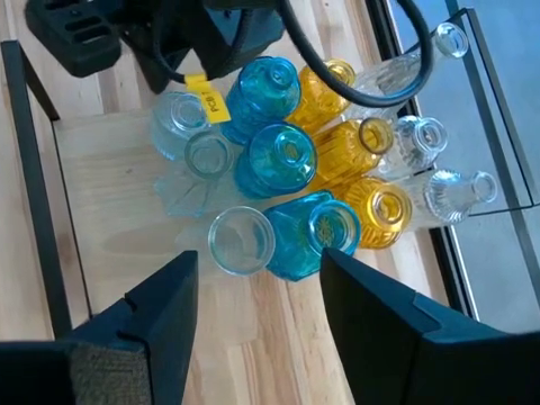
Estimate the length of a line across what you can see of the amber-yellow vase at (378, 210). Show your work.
Real span: about 6.7 cm
Edges: (362, 177), (394, 242)
Apparent span = sqrt((394 - 362)^2 + (242 - 177)^2) = 72 px
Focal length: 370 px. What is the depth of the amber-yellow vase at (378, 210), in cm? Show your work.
Distance from the camera = focal length * real span / apparent span = 370 * 6.7 / 72 = 34.4 cm
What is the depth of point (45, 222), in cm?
22.5
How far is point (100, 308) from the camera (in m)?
0.348
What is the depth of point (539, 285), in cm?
163.5
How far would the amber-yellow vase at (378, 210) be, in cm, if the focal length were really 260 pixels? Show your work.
Distance from the camera = focal length * real span / apparent span = 260 * 6.7 / 72 = 24.2 cm
